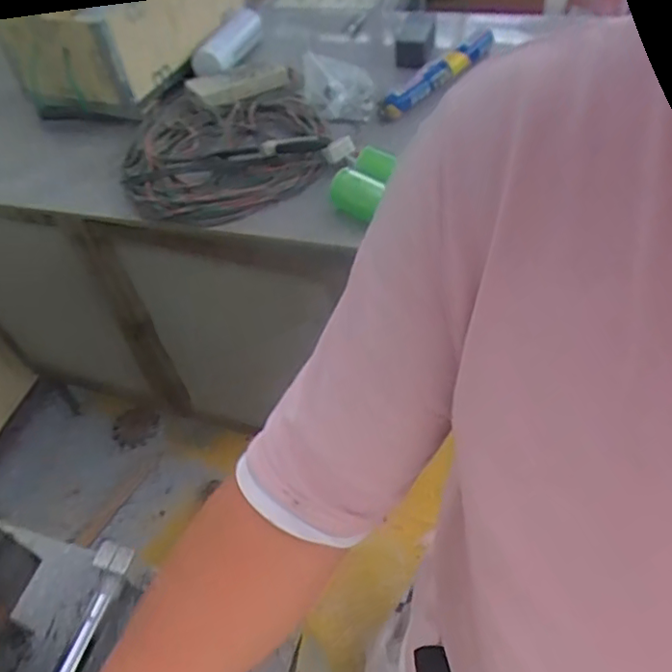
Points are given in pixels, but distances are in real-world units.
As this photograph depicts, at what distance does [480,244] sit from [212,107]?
0.861m

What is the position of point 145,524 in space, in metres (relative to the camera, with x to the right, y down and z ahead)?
(-0.530, 0.525, 1.661)

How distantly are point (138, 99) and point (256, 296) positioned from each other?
0.420 meters

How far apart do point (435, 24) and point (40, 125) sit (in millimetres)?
736

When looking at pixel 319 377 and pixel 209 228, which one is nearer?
pixel 319 377

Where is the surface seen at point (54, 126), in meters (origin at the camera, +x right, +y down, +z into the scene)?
(-0.515, -0.383, 1.090)

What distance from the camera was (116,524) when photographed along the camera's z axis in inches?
64.62

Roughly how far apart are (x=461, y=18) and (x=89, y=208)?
0.719 m

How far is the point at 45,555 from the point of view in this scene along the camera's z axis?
774 mm

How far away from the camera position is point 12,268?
121.1 centimetres

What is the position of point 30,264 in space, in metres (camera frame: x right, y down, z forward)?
(-0.607, -0.143, 1.184)

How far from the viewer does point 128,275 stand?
110.0cm

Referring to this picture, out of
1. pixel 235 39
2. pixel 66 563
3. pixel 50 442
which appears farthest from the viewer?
pixel 50 442

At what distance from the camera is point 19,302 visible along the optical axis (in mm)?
1325

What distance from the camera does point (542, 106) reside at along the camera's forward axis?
238 mm

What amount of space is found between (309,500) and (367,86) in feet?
2.690

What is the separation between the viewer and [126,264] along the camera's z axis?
1066 millimetres

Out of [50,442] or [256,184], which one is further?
[50,442]

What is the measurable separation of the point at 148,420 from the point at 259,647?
1470 millimetres

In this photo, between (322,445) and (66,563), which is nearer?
(322,445)

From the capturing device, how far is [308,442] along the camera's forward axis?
0.351 meters

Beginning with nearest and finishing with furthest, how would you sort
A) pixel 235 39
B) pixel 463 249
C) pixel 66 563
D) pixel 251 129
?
pixel 463 249 < pixel 66 563 < pixel 251 129 < pixel 235 39

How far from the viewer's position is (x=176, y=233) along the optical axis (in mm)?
889
